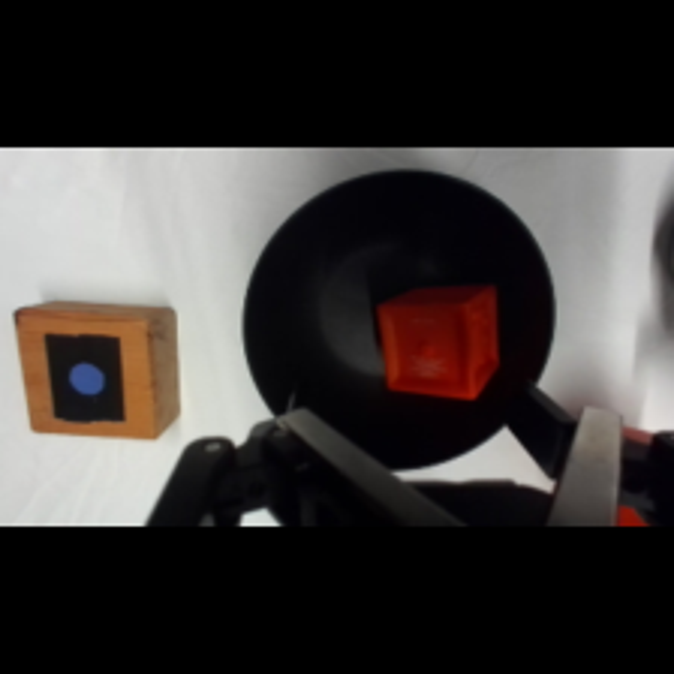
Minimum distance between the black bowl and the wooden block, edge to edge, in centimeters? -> 6.8 cm
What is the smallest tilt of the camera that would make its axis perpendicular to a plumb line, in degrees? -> 77 deg
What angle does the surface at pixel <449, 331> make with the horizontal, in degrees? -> 26 deg
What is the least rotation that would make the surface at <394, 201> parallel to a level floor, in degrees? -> 66 deg
